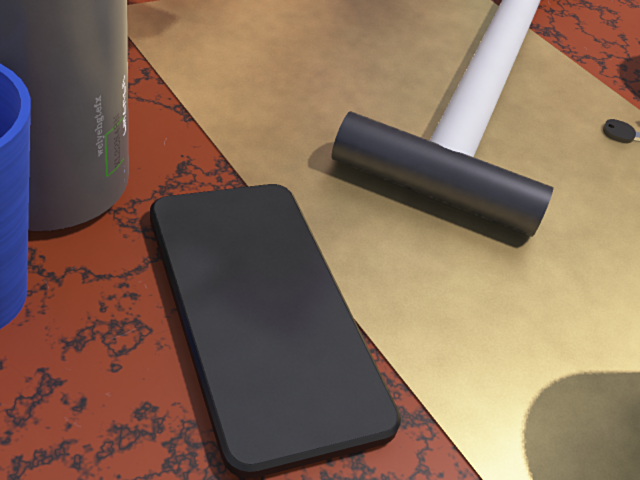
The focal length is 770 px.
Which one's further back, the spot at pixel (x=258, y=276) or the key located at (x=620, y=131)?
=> The key located at (x=620, y=131)
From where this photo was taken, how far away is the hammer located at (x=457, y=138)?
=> 39.7 cm
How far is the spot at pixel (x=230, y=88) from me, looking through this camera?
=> 43.9 cm
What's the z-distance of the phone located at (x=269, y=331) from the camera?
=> 30.9 cm
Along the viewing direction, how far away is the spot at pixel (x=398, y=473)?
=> 28.5 cm
